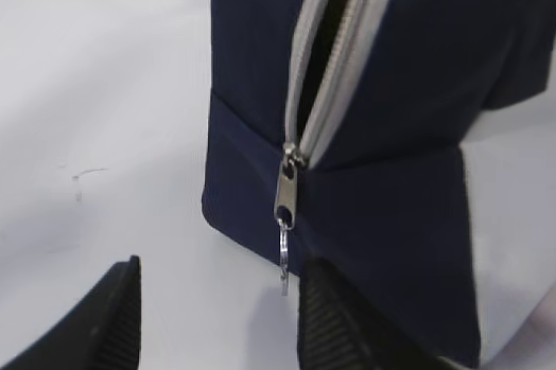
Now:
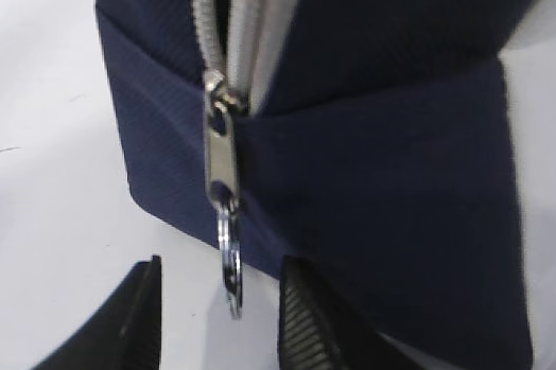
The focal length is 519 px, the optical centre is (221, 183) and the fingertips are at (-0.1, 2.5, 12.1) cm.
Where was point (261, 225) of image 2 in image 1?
[304, 240]
